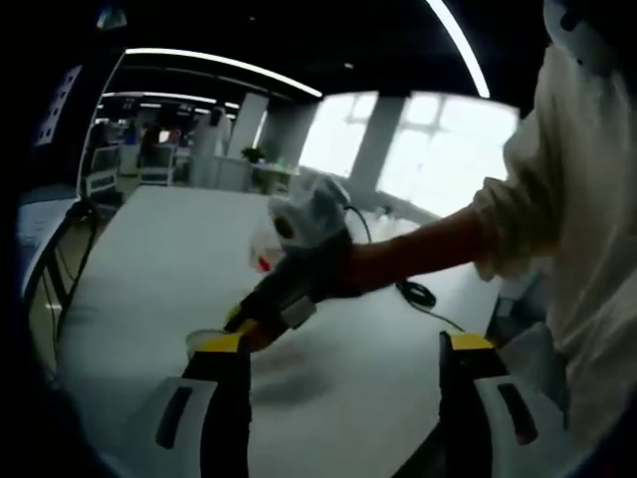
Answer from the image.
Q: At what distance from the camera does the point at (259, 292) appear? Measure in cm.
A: About 21.5 centimetres from the camera.
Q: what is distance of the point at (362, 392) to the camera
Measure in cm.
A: The camera is 23.0 centimetres from the point at (362, 392).
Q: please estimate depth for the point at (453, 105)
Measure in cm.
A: 212.4 centimetres or so.
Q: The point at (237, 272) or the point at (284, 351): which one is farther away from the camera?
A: The point at (237, 272) is farther.
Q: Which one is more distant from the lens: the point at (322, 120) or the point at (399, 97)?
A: I'd go with the point at (322, 120).
